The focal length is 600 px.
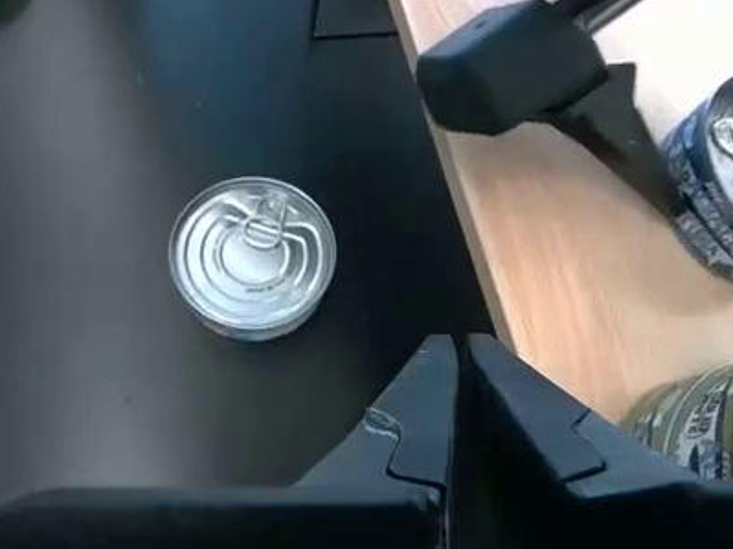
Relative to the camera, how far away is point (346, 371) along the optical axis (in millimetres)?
342

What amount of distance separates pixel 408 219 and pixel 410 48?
149 millimetres

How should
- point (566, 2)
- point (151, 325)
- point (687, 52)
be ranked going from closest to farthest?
1. point (566, 2)
2. point (687, 52)
3. point (151, 325)

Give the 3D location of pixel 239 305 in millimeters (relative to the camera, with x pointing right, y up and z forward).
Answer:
(-65, -16, 315)

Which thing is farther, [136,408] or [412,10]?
[136,408]

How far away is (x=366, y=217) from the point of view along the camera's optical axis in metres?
0.375

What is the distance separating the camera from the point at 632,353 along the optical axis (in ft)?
0.706

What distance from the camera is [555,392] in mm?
79

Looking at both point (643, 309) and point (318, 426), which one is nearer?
point (643, 309)

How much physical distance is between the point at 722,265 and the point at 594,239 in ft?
0.176

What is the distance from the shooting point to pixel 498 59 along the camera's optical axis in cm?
18.1

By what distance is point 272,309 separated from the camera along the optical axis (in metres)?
0.317

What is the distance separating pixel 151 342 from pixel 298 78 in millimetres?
195

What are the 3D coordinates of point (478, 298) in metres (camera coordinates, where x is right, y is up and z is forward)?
(0.071, -0.015, 0.370)

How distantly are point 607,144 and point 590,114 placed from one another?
0.018 metres

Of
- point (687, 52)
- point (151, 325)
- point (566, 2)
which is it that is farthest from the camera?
point (151, 325)

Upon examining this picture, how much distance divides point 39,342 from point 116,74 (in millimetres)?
170

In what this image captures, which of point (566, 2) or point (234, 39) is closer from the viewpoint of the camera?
point (566, 2)

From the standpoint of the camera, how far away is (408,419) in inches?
2.81

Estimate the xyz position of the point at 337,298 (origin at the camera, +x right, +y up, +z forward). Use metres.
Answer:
(-0.016, -0.014, 0.355)

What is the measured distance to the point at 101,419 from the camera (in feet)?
1.031

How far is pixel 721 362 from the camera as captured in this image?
220 mm

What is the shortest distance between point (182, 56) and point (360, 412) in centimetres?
25.3
